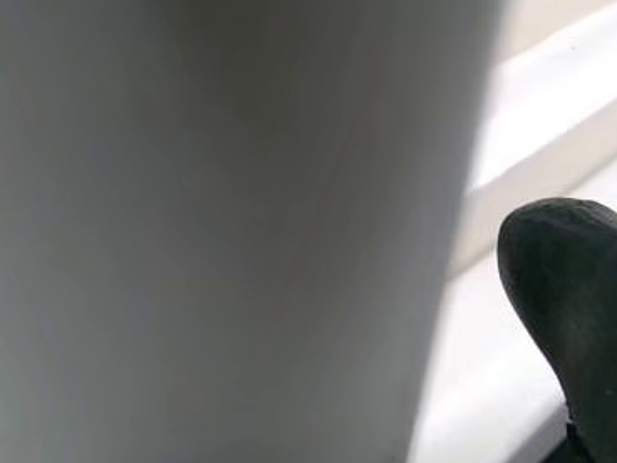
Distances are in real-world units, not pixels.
[request] What's the spatial distance between the point at (232, 99) and the point at (14, 193)? Round it. Tell me briefly.
[reply] About 2 centimetres.
[request] How far into the scene is the point at (197, 94), counting from the camera? Round it. Tell me briefly.
[reply] It's roughly 6 centimetres from the lens.
[request] How far is the point at (510, 280) away from the point at (240, 10)? Round it. Tell me briefly.
[reply] About 6 centimetres.
[request] If I drew a straight line from the point at (141, 10) to the point at (88, 210), how long would it be? Round it. Tell me briefly.
[reply] Just about 2 centimetres.
[request] Need depth of the point at (88, 210) from the camera. Round it. Tell me briefly.
[reply] Approximately 6 centimetres.
[request] What depth does the camera see the point at (240, 10) at? Round it. Tell me briefly.
[reply] It's about 6 centimetres away.
